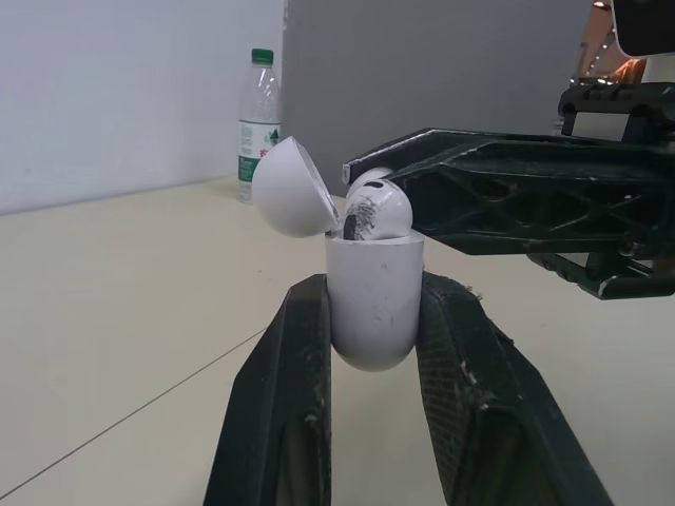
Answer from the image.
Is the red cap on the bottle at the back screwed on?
The bottle's cap is green, not red, and it is on the bottle.
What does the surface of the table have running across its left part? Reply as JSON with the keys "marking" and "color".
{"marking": "a thin straight line", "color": "dark"}
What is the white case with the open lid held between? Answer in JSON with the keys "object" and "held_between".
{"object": "white case with open lid", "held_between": "two dark gripper fingers at the bottom of the photo"}
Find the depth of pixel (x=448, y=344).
6.8 cm.
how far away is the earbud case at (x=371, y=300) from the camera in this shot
7.9 cm.
